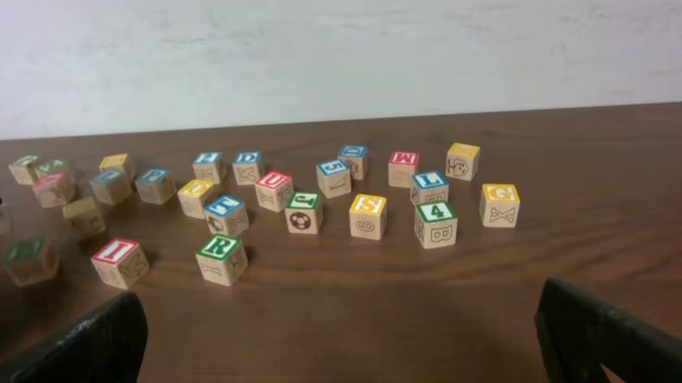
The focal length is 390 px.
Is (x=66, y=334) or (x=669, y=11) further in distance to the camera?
(x=669, y=11)

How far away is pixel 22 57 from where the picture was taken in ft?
1.901

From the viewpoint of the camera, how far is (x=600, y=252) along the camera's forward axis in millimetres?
333

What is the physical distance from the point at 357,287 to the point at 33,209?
0.416 meters

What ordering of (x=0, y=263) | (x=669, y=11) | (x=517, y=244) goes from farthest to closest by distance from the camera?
(x=669, y=11) → (x=0, y=263) → (x=517, y=244)

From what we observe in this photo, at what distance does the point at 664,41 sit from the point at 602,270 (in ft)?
1.388

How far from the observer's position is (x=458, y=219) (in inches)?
15.17

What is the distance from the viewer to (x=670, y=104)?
574mm

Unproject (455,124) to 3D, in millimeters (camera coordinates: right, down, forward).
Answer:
(169, -100, 571)

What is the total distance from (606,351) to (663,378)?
0.012m

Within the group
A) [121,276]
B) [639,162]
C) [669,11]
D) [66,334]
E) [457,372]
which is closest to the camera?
[66,334]

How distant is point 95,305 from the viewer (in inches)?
12.77

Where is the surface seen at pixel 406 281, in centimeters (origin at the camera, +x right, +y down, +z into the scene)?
(5.4, 7.4, 32.3)

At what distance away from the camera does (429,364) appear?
0.852ft

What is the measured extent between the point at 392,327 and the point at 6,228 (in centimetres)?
31.2

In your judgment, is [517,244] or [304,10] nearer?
[517,244]

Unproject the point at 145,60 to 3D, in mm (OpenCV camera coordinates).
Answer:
(-298, -201, 575)

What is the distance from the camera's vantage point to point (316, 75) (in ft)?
1.904

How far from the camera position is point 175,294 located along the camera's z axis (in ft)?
1.076

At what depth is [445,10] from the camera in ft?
1.715

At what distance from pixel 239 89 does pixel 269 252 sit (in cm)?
33.0

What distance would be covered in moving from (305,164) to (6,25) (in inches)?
19.79

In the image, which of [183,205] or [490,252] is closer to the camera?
[490,252]
